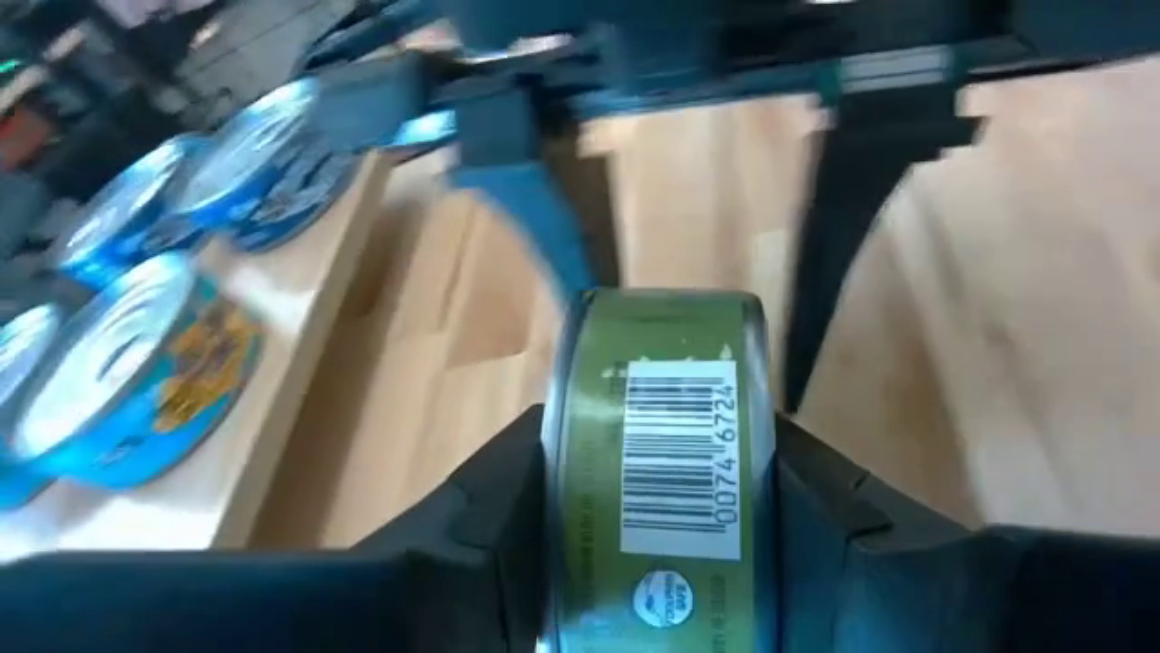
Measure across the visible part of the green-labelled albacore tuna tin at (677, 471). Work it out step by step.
Real size: about 3.1 cm
Edge pixels: (548, 471), (771, 471)
Apparent size = 771 - 548 = 223 px
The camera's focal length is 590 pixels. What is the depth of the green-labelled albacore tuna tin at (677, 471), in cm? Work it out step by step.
Distance = focal length * real size / apparent size = 590 * 3.1 / 223 = 8.2 cm
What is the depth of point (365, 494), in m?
0.22
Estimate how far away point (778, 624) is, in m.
0.08
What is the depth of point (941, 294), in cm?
16.8
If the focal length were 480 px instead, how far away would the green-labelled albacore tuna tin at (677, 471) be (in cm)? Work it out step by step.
Distance = focal length * real size / apparent size = 480 * 3.1 / 223 = 6.7 cm
